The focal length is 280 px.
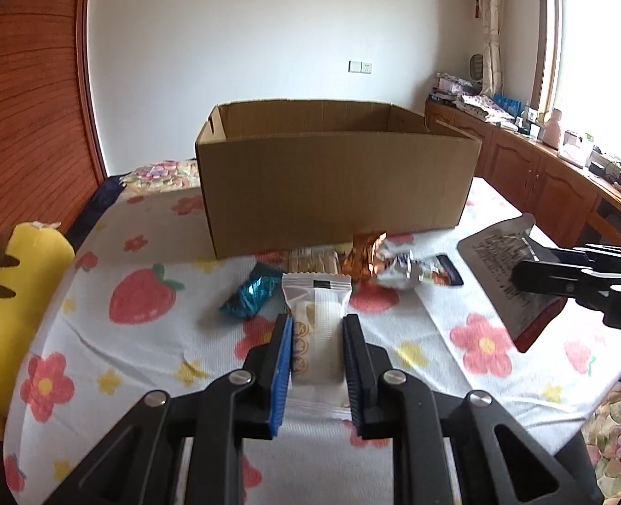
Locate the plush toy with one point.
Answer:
(4, 308)

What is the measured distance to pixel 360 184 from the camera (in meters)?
0.266

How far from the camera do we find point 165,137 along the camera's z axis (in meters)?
1.719

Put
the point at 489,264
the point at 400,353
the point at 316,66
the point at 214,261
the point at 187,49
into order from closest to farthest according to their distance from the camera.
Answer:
1. the point at 489,264
2. the point at 400,353
3. the point at 214,261
4. the point at 187,49
5. the point at 316,66

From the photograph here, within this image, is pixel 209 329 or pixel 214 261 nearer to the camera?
pixel 209 329

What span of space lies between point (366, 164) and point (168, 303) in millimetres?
223

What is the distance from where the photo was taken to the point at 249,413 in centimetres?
7.0

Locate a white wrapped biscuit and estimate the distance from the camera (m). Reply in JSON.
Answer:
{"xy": [317, 326], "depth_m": 0.118}

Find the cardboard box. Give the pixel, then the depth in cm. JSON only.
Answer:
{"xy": [335, 179], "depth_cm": 25.6}

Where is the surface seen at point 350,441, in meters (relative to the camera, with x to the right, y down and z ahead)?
(0.023, 0.116, 0.145)

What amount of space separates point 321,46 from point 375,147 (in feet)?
6.042

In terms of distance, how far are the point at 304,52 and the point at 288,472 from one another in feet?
6.735

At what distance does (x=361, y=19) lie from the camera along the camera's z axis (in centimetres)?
144.4

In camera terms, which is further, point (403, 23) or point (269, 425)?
point (403, 23)

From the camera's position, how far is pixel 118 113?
1.494 meters

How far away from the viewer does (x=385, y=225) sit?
30.8 centimetres

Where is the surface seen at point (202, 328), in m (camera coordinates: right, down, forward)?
(-0.088, 0.062, 0.212)

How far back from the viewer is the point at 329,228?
0.292m

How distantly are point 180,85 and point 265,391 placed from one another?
6.719 ft

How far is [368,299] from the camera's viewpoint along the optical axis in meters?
0.244
